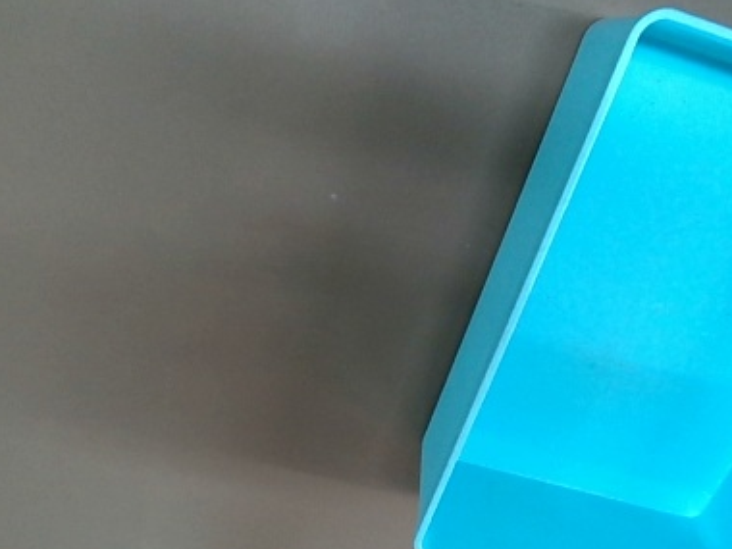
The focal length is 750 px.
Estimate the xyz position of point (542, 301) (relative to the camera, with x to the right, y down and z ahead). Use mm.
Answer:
(113, 18, 480)

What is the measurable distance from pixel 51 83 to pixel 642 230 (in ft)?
1.183

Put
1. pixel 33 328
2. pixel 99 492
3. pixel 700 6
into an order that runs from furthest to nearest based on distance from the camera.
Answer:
1. pixel 99 492
2. pixel 33 328
3. pixel 700 6

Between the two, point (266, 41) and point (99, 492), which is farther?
point (99, 492)

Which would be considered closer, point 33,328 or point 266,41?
point 266,41

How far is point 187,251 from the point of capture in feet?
1.541

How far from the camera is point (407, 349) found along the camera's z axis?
0.496m

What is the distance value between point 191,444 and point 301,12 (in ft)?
0.984

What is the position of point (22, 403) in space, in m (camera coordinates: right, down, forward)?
(-0.243, 0.091, 0.514)

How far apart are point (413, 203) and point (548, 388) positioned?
160mm

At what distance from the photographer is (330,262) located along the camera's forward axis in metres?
0.473

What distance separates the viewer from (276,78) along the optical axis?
43.0cm

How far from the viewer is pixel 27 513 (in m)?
0.552

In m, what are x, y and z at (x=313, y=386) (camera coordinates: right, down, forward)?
(-0.036, 0.077, 0.508)

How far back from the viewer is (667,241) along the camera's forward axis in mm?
465

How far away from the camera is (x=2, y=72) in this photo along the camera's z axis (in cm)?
42.9

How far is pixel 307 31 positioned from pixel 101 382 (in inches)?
10.65

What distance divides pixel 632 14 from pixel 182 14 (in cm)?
24.5

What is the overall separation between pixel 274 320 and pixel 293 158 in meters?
0.108

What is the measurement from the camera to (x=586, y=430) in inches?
20.34

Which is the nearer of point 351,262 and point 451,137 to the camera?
point 451,137

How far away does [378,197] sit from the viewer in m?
0.456

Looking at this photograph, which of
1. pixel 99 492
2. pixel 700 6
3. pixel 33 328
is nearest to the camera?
pixel 700 6
